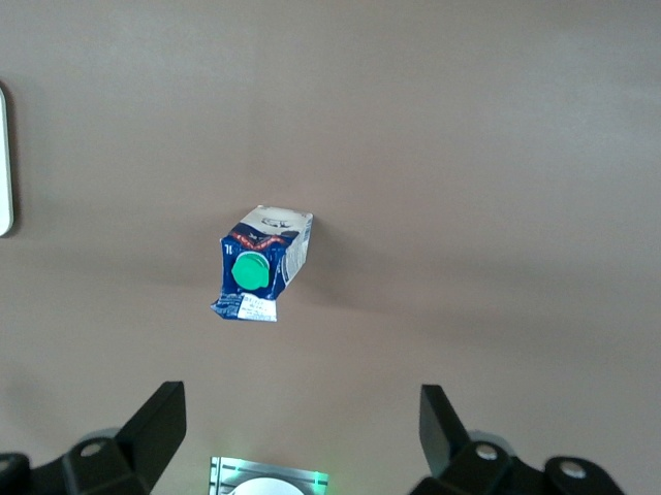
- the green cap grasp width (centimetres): 3.5
